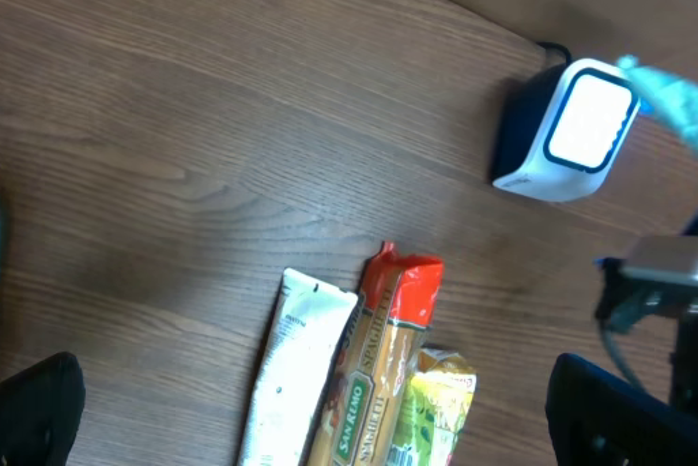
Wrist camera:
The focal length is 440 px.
gripper approach distance the tube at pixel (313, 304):
0.239 m
the pale green soft packet observed depth:
0.280 m
the pale green soft packet left/right of gripper:
right
L/R offset from the fingertips to the tube:
0.004 m right
